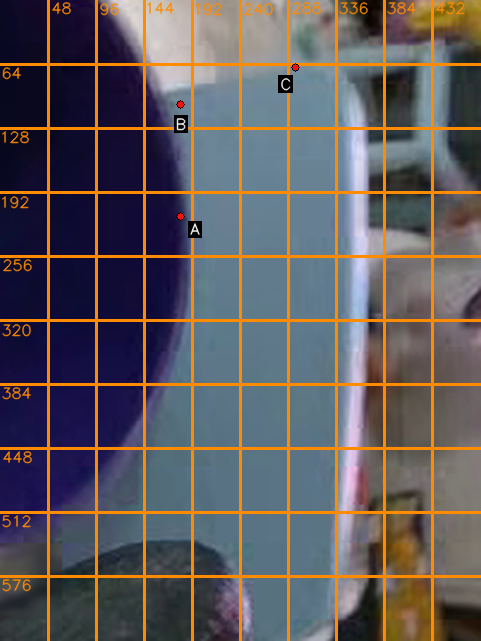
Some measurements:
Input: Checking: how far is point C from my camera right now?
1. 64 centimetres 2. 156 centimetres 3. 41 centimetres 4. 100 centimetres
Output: 1.
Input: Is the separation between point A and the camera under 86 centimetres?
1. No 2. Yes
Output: 2.
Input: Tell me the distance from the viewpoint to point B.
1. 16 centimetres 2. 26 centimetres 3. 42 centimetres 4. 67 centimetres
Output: 4.
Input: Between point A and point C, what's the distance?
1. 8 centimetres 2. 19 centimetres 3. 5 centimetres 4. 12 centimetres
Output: 2.
